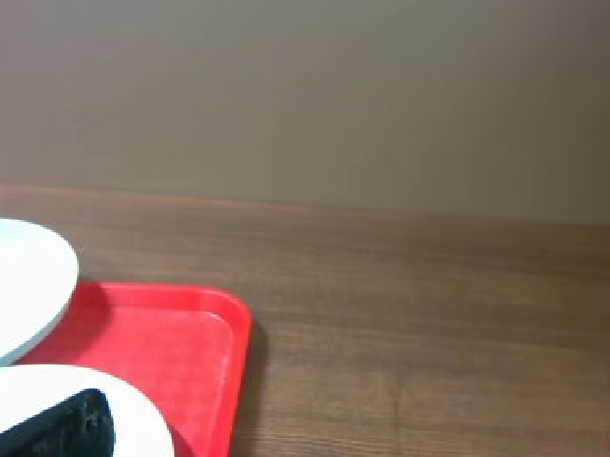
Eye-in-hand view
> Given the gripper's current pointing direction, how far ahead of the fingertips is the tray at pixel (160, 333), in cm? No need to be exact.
Roughly 25 centimeters.
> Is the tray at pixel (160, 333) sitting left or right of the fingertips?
Left, no doubt.
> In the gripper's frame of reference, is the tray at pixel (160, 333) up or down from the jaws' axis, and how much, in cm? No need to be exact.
It's 16 centimeters down.
